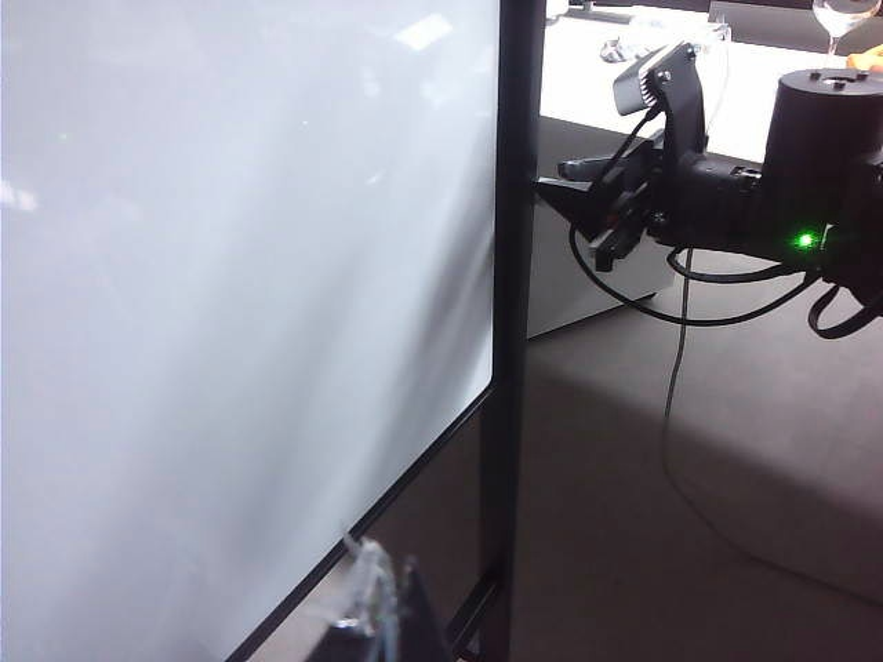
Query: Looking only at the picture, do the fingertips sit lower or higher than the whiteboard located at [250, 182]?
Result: lower
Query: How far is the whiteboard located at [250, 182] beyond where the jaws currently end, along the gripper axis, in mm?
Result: 210mm
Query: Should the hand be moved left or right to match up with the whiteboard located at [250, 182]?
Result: left
